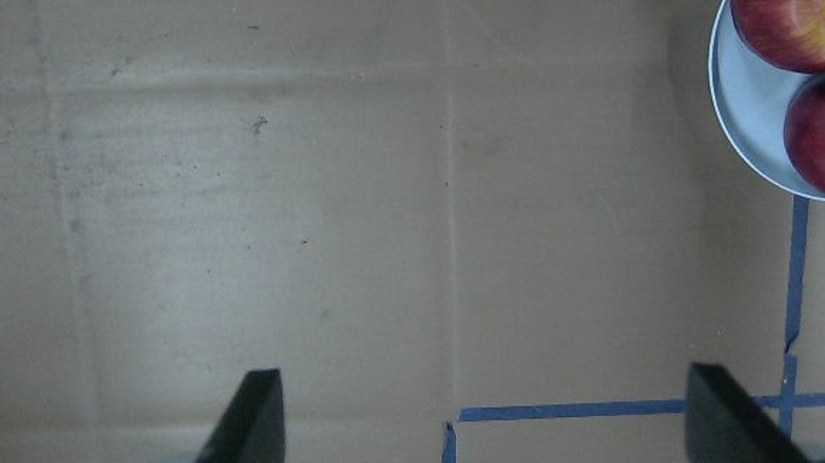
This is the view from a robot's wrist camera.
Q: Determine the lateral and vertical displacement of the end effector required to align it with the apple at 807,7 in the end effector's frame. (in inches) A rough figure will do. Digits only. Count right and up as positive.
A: (7, 4)
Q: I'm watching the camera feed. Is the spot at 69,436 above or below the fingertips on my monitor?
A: Below
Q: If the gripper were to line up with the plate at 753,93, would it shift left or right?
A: right
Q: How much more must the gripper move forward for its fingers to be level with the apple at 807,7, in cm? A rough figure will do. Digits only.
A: 20
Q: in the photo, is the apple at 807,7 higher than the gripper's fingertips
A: Yep
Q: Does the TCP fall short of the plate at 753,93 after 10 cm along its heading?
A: Yep
